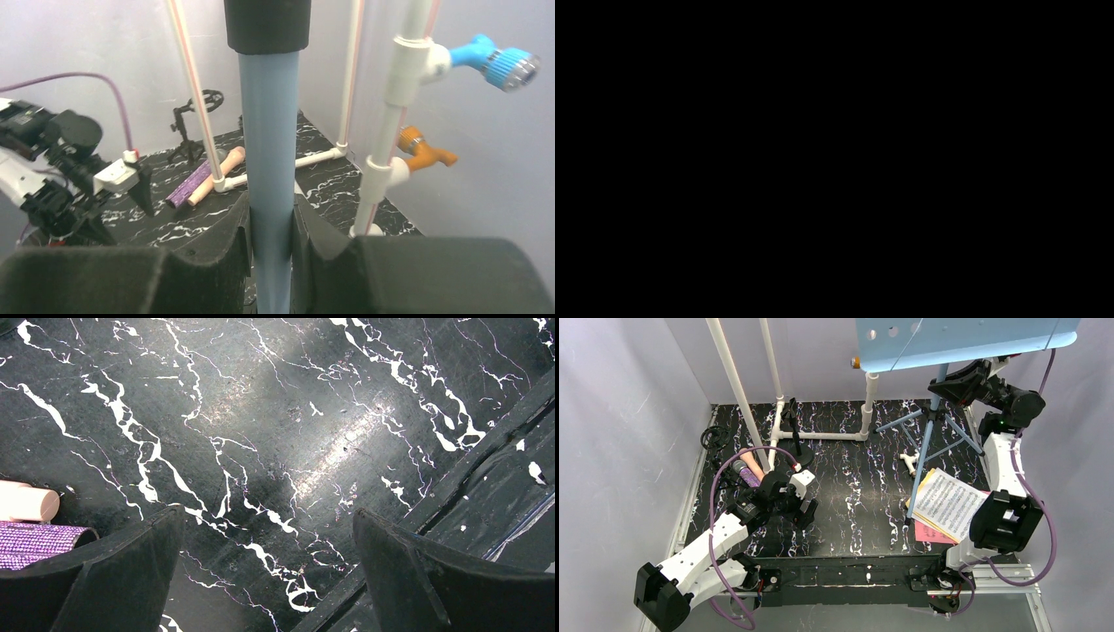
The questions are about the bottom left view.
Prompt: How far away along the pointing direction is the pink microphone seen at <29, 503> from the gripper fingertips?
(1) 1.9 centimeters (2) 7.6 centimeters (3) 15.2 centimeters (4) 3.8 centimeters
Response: 4

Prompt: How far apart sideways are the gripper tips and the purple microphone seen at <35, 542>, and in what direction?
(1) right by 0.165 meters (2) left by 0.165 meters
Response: 2

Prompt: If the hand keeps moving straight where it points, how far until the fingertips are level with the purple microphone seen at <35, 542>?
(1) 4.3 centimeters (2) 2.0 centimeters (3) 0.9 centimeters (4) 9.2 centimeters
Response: 3

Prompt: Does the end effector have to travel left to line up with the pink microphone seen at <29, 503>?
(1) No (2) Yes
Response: 2

